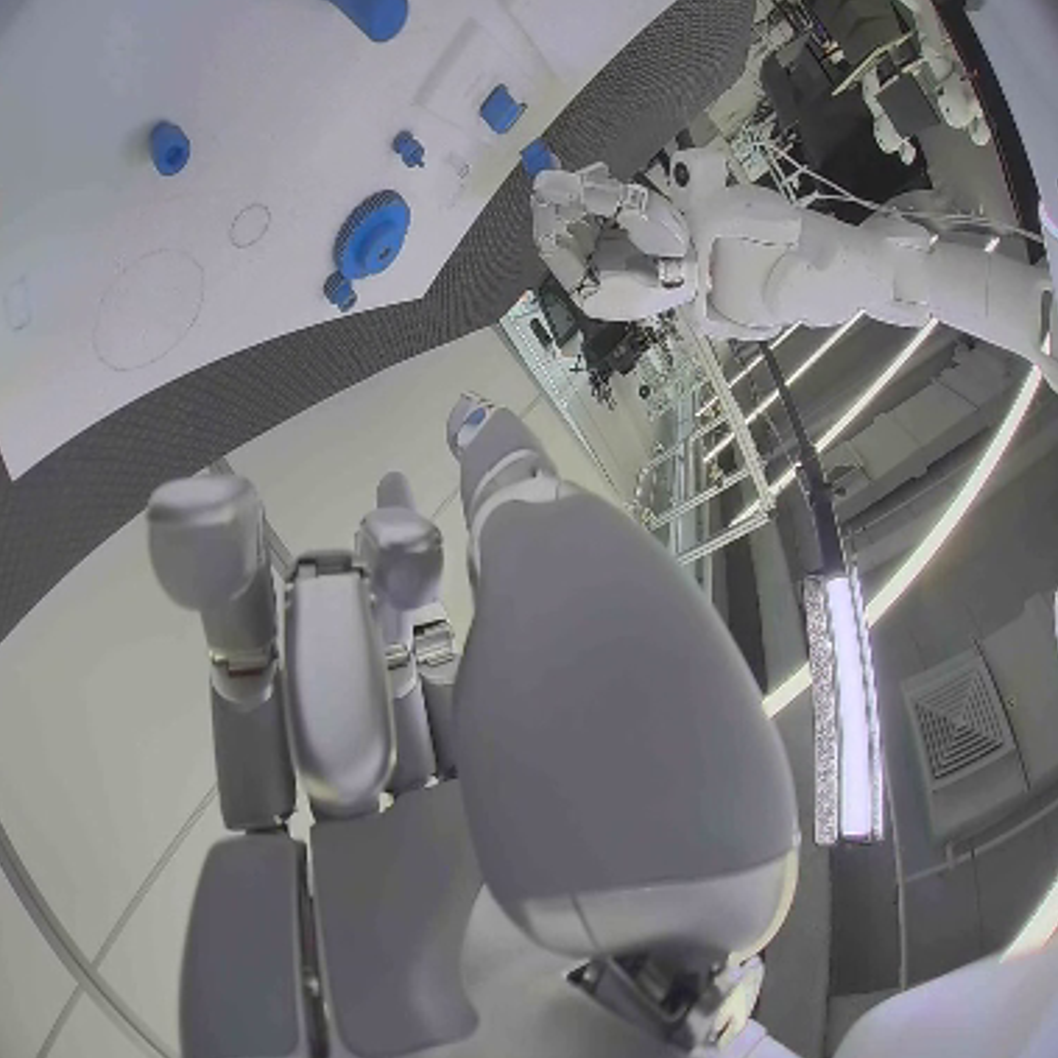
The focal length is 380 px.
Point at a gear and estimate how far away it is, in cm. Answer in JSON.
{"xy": [369, 233], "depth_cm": 21.5}
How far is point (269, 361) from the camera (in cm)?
26.5
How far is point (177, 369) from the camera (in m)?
0.175
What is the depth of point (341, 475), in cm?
103.4
